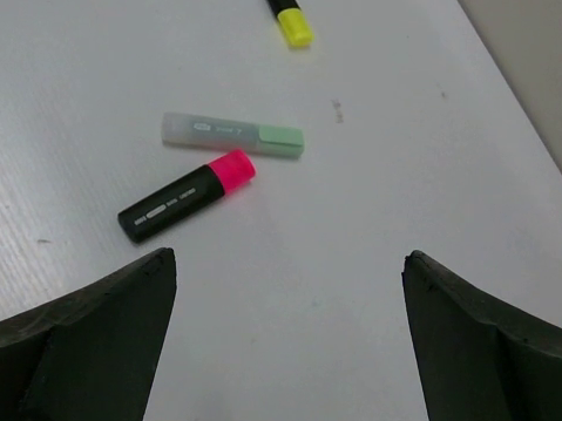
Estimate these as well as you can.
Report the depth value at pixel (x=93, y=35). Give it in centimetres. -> 34.6cm from the camera.
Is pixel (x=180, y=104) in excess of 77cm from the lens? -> No
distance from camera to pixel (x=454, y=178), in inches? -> Close to 19.2in.
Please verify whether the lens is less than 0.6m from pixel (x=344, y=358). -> Yes
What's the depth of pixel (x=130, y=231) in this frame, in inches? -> 12.0in.
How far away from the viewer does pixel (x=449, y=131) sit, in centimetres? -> About 51.0cm.
